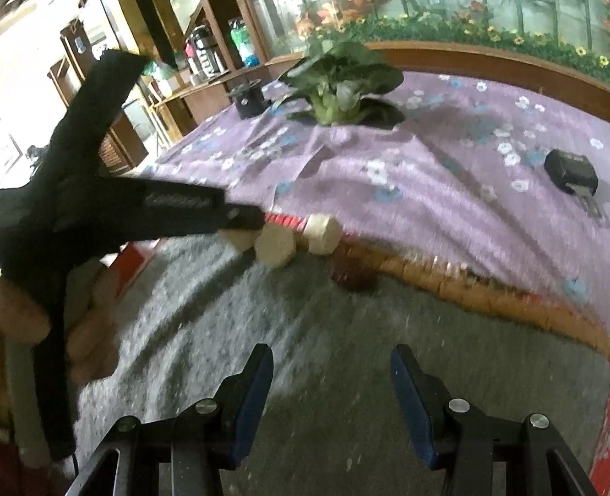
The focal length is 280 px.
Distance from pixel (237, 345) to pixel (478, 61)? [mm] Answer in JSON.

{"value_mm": 1181}

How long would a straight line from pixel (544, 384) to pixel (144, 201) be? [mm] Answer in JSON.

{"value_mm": 199}

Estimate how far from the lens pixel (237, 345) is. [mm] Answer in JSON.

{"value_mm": 167}

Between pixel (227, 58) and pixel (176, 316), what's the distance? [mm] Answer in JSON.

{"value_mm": 1652}

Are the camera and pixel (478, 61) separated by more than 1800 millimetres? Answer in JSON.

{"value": false}

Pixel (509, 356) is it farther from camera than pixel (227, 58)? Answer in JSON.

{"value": false}

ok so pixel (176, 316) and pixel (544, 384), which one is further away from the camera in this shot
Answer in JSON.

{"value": "pixel (176, 316)"}

